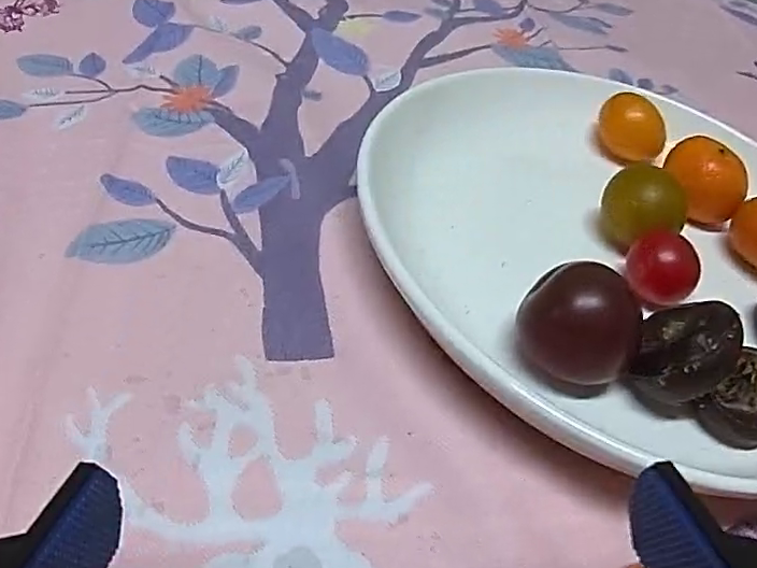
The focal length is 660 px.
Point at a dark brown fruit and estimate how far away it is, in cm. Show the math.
Location: (576, 324)
Edge pixels: (544, 375), (617, 272)
Size in the image = sqrt((617 - 544)**2 + (375 - 272)**2) = 126 px
Real size ~ 3.9 cm
Distance = focal length * real size / size in the image = 660 * 3.9 / 126 = 20.4 cm
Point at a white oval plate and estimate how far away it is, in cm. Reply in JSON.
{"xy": [481, 168], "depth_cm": 30.0}
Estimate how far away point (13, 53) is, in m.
0.351
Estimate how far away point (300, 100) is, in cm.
33.7
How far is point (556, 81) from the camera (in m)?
0.337
